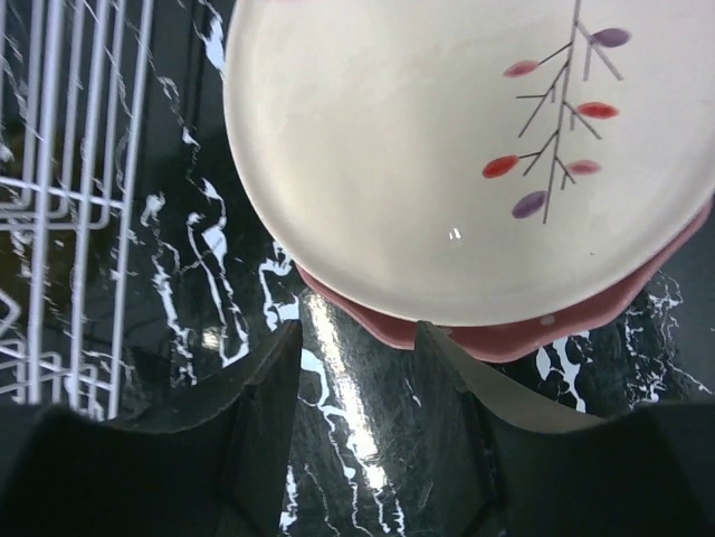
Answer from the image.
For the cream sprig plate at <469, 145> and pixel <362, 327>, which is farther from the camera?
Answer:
pixel <362, 327>
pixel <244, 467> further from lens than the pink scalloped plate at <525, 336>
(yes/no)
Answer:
No.
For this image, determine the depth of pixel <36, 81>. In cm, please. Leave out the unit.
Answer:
28.0
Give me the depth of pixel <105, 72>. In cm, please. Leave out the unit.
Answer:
26.5
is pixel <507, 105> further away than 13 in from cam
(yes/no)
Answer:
No.
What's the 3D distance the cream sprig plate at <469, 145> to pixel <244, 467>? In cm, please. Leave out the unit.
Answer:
15.2
